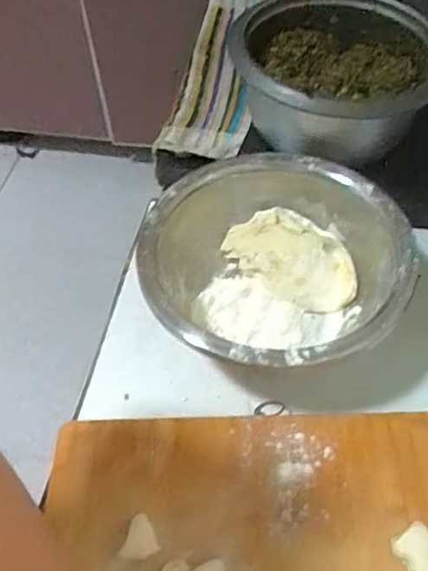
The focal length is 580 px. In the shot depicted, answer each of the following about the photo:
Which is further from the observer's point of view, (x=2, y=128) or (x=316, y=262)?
(x=2, y=128)

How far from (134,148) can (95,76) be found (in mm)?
223

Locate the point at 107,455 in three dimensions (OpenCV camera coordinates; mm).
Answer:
(-98, 156, 531)

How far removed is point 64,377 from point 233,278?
0.943m

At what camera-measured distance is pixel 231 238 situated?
694 mm

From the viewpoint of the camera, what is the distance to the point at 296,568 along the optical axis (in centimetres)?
46.9

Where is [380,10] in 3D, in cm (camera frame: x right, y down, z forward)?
(20.9, -34.3, 74.0)

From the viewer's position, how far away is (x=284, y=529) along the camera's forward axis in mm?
488

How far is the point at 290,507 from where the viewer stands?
498 mm

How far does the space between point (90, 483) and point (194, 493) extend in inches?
3.68

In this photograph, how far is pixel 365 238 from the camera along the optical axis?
26.09 inches

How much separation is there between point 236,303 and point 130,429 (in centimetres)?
18.9

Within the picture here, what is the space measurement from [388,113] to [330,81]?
0.173 m

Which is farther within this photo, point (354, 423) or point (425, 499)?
point (354, 423)

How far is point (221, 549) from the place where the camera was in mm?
480

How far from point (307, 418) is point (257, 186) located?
291mm

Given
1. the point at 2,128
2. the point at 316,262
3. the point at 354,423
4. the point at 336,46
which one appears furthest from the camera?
the point at 2,128

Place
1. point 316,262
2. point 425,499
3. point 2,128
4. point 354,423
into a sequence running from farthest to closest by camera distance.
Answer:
1. point 2,128
2. point 316,262
3. point 354,423
4. point 425,499

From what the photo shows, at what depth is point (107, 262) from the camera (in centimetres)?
170.5

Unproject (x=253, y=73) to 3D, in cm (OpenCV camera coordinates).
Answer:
(4.4, -23.2, 65.0)

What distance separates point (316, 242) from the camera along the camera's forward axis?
647 millimetres

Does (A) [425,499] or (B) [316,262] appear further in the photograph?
(B) [316,262]

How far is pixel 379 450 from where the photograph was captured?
52.2cm
